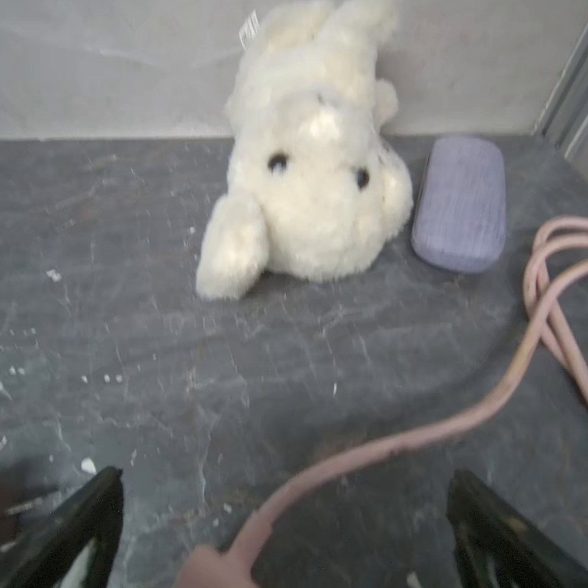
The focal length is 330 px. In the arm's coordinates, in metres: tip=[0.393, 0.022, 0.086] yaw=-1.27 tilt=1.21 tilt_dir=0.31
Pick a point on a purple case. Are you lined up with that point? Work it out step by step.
Purple case: at (460, 204)
Where the gripper would land if lowered vertically: (293, 533)
Gap right in the picture ≈ 0.121 m
Gap up in the picture ≈ 0.181 m
Picture right, in the arm's axes = (cos(yaw), sin(yaw)) = (cos(-1.27), sin(-1.27)) = (0.296, -0.955)
Picture up, in the arm's axes = (-sin(yaw), cos(yaw)) = (0.955, 0.296)
Move = gap right · picture right + gap up · picture up = 0.121 · (0.296, -0.955) + 0.181 · (0.955, 0.296) = (0.209, -0.062) m
New position = tip + move = (0.393, 0.022) + (0.209, -0.062) = (0.602, -0.040) m
Distance to move = √(0.209² + (-0.062)²) = 0.218 m
Lined up (within 0.02 m)? 0.218 ≥ 0.02, so no
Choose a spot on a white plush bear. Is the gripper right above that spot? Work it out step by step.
White plush bear: at (305, 168)
Where the gripper would land if lowered vertically: (293, 533)
Gap right in the picture ≈ 0.006 m
Gap up in the picture ≈ 0.151 m
Picture right, in the arm's axes = (cos(yaw), sin(yaw)) = (cos(-1.27), sin(-1.27)) = (0.296, -0.955)
Picture up, in the arm's axes = (-sin(yaw), cos(yaw)) = (0.955, 0.296)
Move = gap right · picture right + gap up · picture up = 0.006 · (0.296, -0.955) + 0.151 · (0.955, 0.296) = (0.146, 0.039) m
New position = tip + move = (0.393, 0.022) + (0.146, 0.039) = (0.539, 0.061) m
Distance to move = √(0.146² + 0.039²) = 0.151 m
Lined up (within 0.02 m)? 0.151 ≥ 0.02, so no
